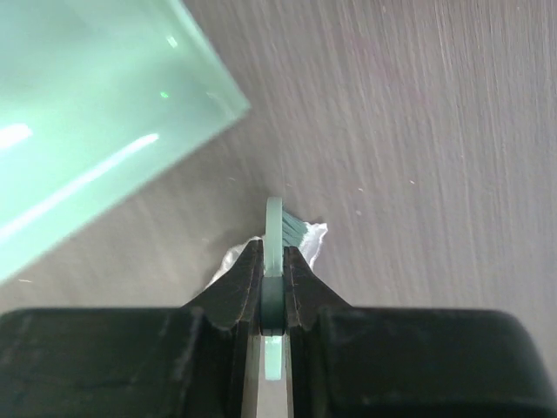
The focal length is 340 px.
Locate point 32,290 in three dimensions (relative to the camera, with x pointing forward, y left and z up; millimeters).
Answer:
(239, 175, -58)

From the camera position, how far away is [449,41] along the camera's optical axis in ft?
1.018

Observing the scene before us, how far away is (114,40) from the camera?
0.225m

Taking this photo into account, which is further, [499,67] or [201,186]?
[499,67]

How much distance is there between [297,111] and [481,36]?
7.99 inches

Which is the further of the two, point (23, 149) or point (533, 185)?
point (533, 185)

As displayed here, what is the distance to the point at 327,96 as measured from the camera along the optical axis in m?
0.283

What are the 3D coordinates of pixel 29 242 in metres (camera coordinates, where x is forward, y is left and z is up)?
(0.232, 0.172, -0.023)

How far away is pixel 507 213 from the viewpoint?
38.3cm

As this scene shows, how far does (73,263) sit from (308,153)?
19.8cm

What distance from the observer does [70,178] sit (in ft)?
0.762

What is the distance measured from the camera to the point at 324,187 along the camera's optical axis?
0.980 feet

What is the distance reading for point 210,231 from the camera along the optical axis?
273 mm

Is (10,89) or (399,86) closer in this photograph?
(10,89)

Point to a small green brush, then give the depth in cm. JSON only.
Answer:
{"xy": [275, 225], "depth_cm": 12.4}

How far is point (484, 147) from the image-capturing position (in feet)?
1.150

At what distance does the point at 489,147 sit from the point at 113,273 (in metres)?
0.375

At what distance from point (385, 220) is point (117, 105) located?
0.812ft
